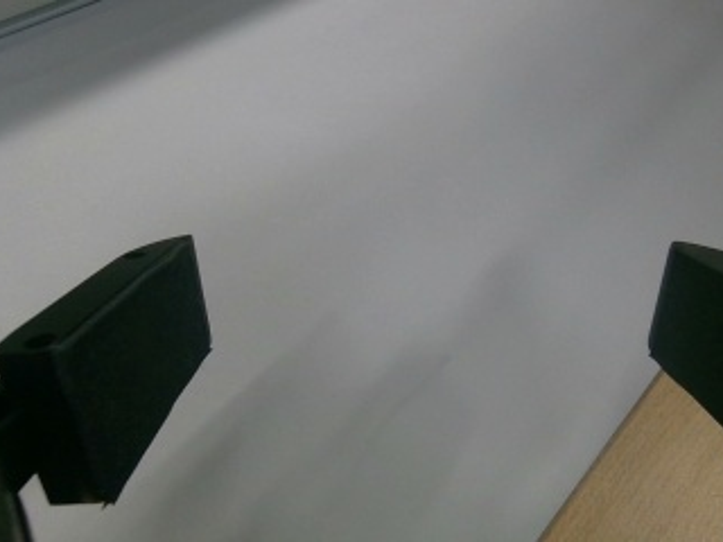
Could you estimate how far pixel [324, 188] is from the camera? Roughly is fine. 16 centimetres
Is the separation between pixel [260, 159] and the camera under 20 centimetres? Yes
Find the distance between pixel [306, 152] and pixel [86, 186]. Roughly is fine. 7 centimetres
